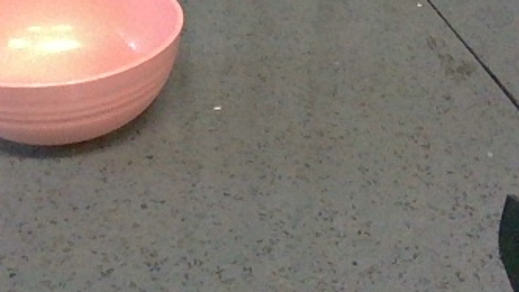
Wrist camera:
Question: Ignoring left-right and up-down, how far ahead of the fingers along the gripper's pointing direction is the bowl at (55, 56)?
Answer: 265mm from the fingertips.

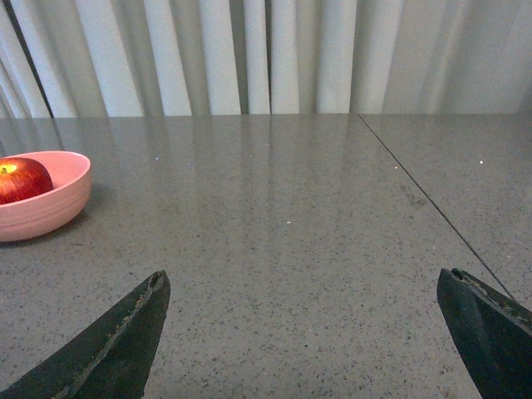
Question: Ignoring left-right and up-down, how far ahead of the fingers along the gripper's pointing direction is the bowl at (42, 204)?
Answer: 179mm from the fingertips.

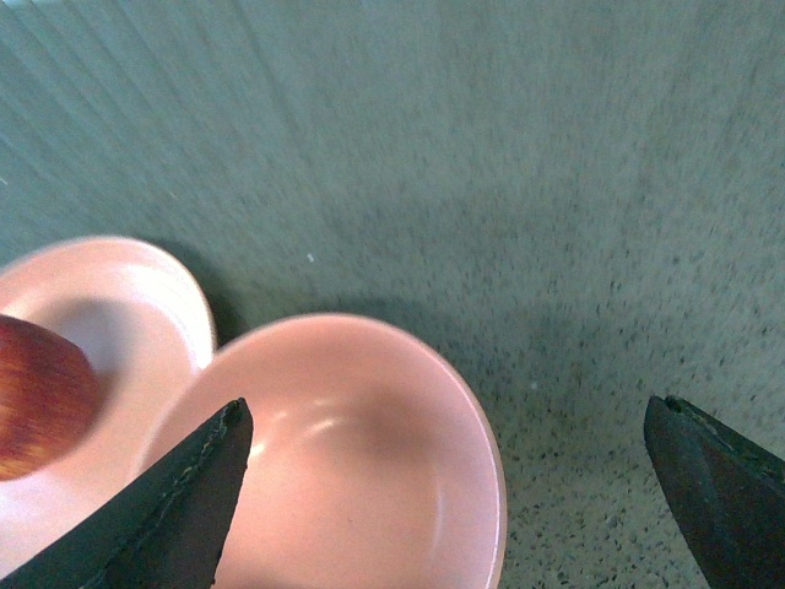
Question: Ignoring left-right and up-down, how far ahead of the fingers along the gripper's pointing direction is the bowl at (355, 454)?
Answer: 76mm from the fingertips.

